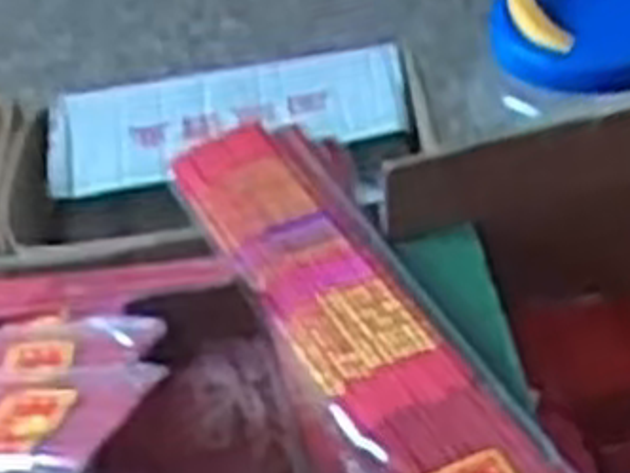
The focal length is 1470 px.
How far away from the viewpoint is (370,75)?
1171mm

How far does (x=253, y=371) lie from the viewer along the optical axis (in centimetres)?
105.3

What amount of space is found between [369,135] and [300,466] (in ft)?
0.946

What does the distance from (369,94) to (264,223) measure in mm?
202

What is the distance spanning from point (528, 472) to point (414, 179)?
21.0cm

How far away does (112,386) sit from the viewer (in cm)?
77.2

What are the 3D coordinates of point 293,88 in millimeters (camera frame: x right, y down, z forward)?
(-17, -116, 1163)

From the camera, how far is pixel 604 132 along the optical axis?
1.021 metres

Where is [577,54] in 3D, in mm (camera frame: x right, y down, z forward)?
(181, -125, 1021)

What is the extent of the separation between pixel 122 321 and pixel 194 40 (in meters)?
0.569

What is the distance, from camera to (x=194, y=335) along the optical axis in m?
1.034

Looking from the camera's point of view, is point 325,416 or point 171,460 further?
point 171,460

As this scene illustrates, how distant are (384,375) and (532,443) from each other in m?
0.101

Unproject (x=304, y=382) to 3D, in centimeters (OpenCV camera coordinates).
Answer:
(-0.7, 9.1, 91.4)

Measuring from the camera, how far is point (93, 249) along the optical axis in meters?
1.007

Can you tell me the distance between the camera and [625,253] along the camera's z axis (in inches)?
41.84

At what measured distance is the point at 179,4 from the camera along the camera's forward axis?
139.1 cm

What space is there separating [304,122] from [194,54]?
310 millimetres

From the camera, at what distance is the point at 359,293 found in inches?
37.15
